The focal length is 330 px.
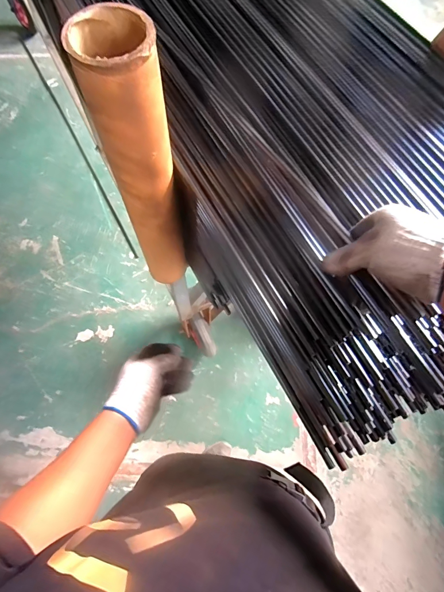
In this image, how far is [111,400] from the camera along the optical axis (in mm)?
456

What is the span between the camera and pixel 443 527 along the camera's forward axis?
4.068ft

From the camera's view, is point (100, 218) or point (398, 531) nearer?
point (398, 531)

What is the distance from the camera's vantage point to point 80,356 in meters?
1.508

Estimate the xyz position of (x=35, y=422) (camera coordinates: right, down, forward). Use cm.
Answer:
(-77.8, 52.9, 134.4)

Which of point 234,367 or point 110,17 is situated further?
point 234,367

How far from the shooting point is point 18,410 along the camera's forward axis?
55.70 inches

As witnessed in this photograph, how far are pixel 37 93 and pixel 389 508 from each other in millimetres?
2845

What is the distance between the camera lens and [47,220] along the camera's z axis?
1.766 meters

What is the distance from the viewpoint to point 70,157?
1891 millimetres

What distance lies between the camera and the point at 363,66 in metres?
0.612

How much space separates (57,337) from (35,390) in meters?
0.250

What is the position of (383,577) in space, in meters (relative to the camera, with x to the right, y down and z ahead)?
(0.609, 1.062, 1.232)

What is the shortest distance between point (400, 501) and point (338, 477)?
0.238 m

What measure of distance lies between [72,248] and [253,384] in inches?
44.32

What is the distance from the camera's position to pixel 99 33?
36.5 centimetres

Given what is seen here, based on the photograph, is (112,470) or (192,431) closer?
(112,470)

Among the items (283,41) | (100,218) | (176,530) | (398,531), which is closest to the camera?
(176,530)

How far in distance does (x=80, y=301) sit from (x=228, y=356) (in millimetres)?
767

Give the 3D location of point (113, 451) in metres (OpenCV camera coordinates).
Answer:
(-0.150, 0.214, 0.446)

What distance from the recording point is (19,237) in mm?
1707

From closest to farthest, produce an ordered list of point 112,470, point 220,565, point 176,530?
point 220,565 < point 176,530 < point 112,470

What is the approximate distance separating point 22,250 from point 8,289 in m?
0.223
